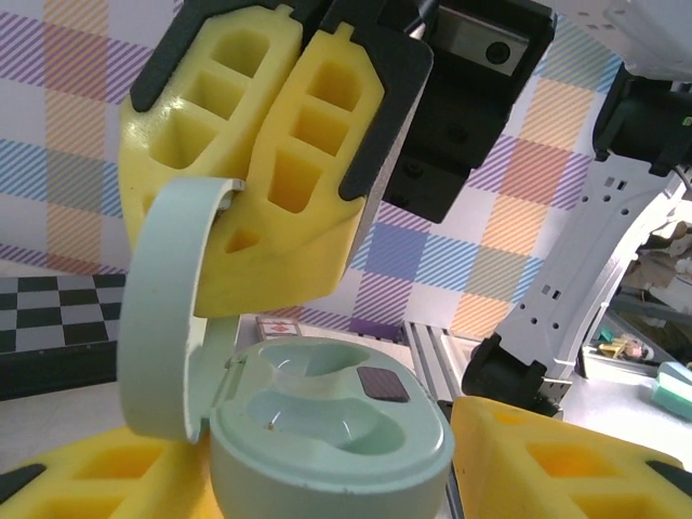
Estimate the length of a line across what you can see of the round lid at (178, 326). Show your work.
True size ≈ 3.5 cm
Edges: (169, 438), (191, 178)
Size in the image = √((191 − 169)² + (438 − 178)²) = 261 px
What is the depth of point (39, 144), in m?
0.647
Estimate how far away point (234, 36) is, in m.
0.090
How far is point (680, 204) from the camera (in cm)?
34.5
